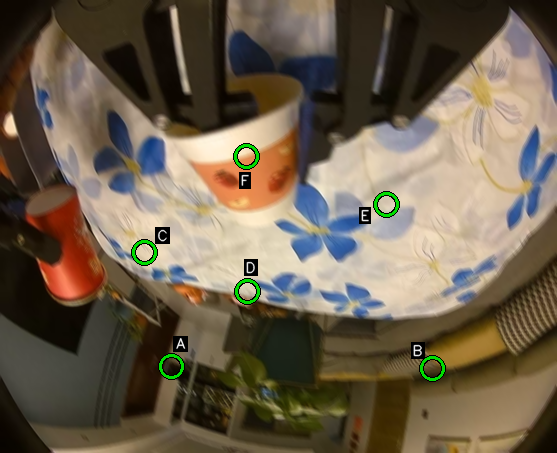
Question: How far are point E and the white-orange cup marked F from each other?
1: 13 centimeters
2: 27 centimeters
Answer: 1

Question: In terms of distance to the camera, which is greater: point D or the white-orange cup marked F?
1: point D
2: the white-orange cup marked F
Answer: 1

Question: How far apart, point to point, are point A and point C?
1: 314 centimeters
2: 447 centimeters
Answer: 2

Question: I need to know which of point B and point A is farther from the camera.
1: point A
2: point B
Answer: 1

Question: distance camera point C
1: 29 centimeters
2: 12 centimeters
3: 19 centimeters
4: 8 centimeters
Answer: 1

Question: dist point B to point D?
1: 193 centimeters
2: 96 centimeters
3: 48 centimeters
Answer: 1

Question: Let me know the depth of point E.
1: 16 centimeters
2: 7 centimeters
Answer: 1

